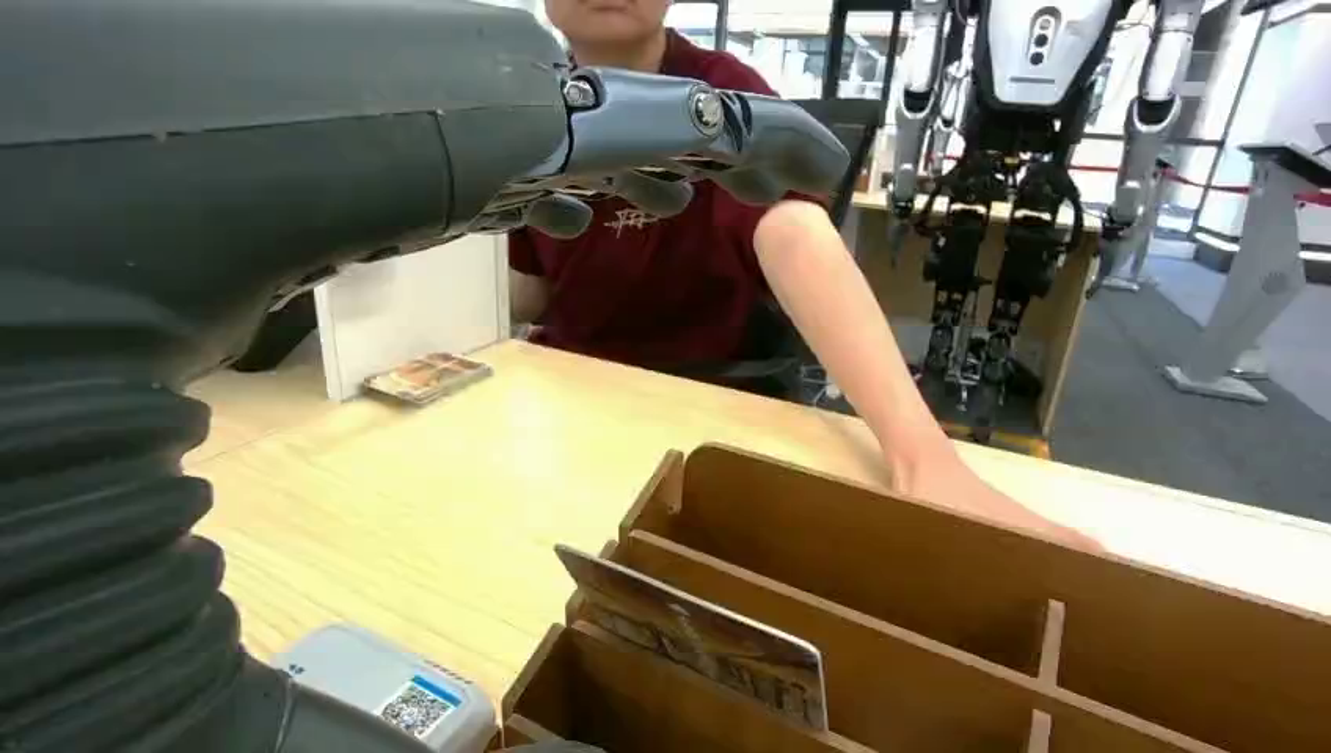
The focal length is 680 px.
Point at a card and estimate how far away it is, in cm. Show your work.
Pixel: (699, 636)
Endpoints: (576, 585), (824, 694)
Span in pixels = sqrt((824 - 576)**2 + (694 - 585)**2) = 271 px
Actual span ~ 5.2 cm
Depth = focal length * actual span / span in pixels = 680 * 5.2 / 271 = 13.0 cm
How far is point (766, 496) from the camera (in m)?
0.174
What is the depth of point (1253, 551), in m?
0.387
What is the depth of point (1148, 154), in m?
1.492
